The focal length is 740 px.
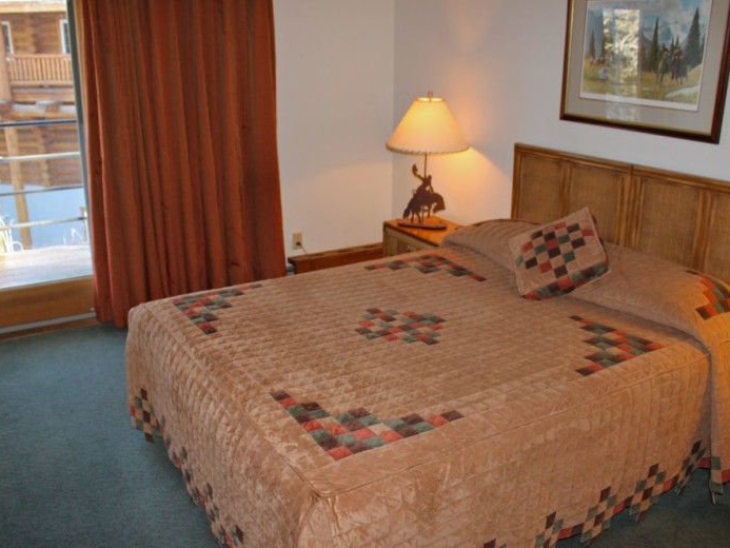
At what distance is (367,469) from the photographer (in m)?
1.89

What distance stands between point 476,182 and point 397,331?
178 centimetres

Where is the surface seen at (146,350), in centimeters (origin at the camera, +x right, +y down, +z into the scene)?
(-83, 29, 283)

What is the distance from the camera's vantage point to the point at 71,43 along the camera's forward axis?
12.8ft

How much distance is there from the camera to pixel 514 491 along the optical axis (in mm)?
2104

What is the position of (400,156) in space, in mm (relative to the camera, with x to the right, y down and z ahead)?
(237, -779, 4921)

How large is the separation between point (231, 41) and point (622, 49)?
6.70 ft

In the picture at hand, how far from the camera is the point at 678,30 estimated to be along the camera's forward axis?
119 inches

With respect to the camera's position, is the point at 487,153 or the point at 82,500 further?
the point at 487,153

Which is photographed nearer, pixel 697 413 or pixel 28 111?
pixel 697 413

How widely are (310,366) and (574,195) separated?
1814mm

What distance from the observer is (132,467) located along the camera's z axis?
292 cm

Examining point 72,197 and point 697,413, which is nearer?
point 697,413

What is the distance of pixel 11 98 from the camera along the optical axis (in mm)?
3842

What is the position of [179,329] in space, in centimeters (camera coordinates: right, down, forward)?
(-68, 20, 271)

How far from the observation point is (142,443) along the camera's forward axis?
3.08 meters

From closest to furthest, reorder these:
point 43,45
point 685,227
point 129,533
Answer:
1. point 129,533
2. point 685,227
3. point 43,45

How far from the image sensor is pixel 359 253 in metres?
4.98

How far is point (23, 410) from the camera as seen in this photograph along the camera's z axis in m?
3.32

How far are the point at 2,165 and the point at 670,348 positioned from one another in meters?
3.38

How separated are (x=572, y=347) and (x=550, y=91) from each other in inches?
63.2

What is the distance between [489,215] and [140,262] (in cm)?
197

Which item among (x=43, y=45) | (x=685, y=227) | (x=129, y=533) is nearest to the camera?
(x=129, y=533)
